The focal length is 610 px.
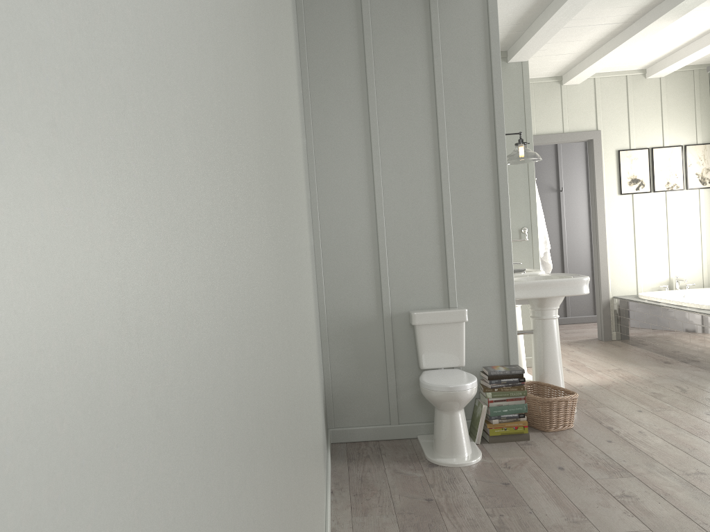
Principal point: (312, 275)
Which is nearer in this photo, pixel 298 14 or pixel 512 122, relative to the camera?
pixel 298 14

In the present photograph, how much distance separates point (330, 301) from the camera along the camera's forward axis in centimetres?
372

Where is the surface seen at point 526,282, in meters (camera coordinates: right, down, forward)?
(1.34, 0.04, 3.83)

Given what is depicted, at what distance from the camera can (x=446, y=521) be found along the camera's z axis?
2616mm

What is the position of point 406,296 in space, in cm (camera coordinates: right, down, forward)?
(57, 12, 371)

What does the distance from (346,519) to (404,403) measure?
3.77ft

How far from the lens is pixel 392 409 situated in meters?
3.73

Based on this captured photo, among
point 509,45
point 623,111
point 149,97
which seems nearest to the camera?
point 149,97

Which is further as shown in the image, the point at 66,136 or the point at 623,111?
the point at 623,111

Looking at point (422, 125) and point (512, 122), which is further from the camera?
point (512, 122)

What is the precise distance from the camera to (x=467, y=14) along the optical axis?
11.9 ft

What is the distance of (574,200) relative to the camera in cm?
767

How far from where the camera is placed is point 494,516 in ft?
8.62

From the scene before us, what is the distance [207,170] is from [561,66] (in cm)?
628

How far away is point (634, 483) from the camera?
286cm

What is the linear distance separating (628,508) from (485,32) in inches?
104

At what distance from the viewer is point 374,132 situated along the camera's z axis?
12.0 ft

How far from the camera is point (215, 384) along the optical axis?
53 cm

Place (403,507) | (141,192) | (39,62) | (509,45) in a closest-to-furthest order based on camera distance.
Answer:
(39,62) < (141,192) < (403,507) < (509,45)

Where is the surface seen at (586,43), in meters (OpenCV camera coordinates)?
(2.37, -2.00, 5.29)

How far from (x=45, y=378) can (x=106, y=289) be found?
0.24 feet

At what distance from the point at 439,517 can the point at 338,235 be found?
171cm

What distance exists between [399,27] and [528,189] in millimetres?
2350
